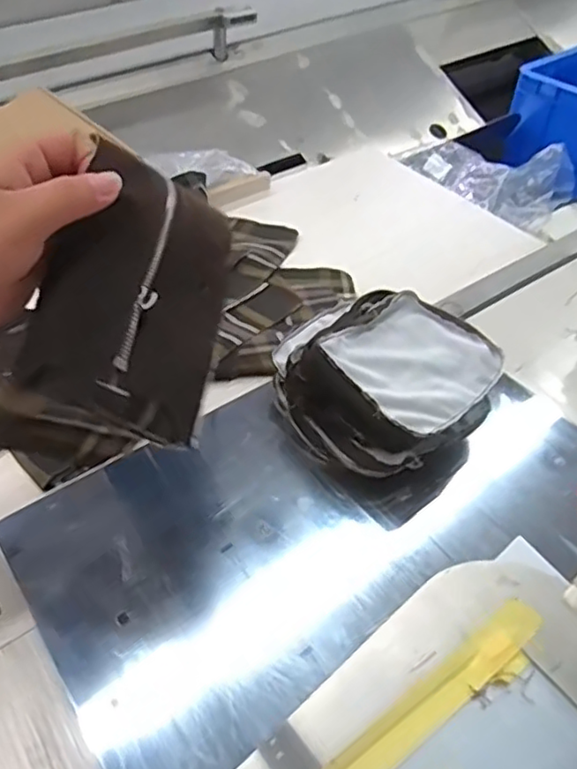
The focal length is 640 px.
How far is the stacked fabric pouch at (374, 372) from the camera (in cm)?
53.8
